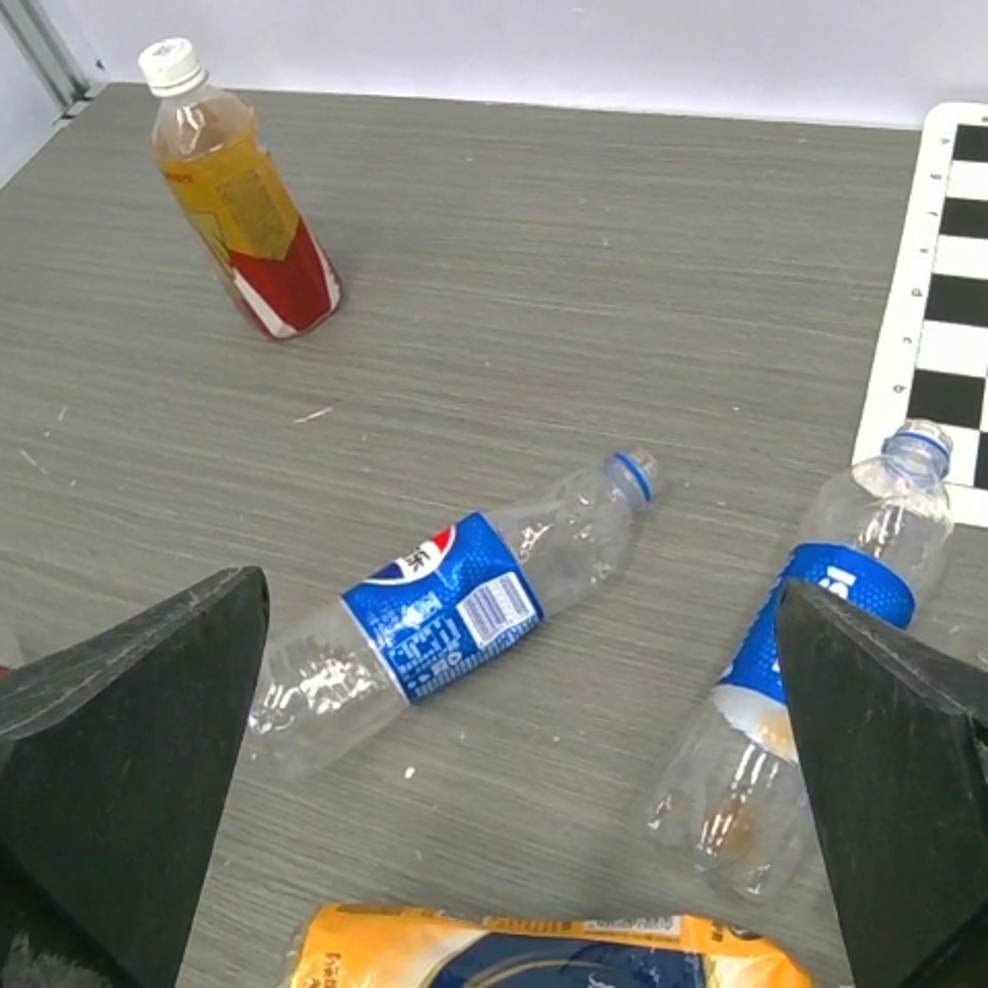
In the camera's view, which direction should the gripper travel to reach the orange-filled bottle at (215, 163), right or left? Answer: Left
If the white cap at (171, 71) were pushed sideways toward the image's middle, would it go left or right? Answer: Right
